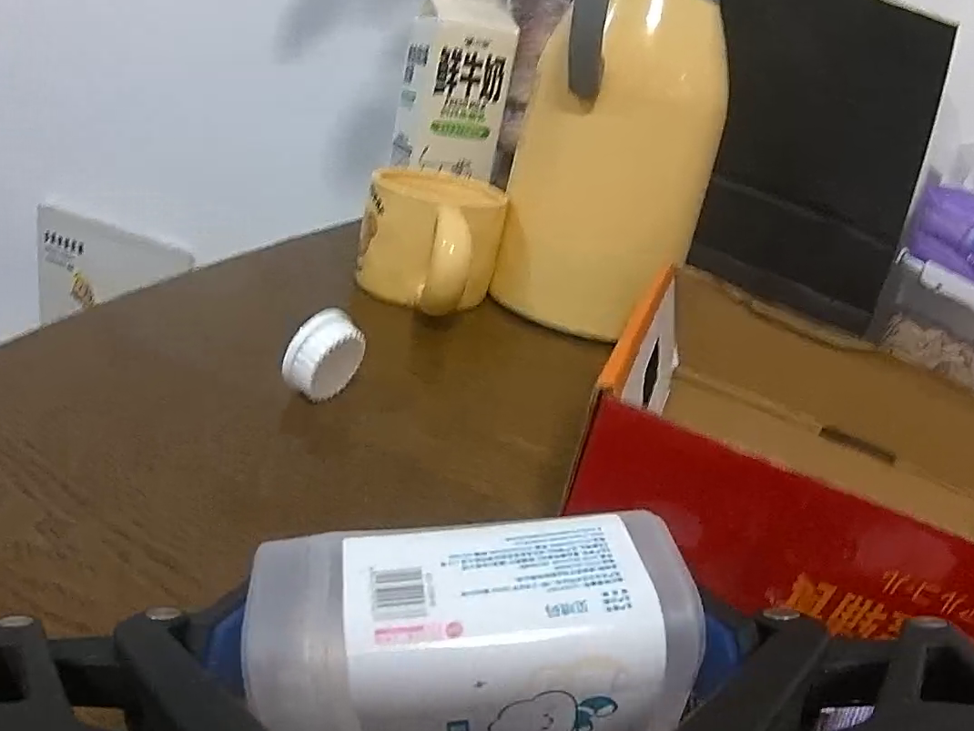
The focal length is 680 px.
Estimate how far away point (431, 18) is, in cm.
47.9
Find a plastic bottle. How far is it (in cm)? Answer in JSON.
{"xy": [471, 641], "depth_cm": 10.2}
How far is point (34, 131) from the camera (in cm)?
95.5
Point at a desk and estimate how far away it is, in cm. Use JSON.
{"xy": [25, 459], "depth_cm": 23.2}
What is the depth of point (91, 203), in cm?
95.6
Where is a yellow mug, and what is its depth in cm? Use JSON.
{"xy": [431, 249], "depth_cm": 41.6}
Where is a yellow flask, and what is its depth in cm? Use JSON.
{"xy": [617, 167], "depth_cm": 40.8}
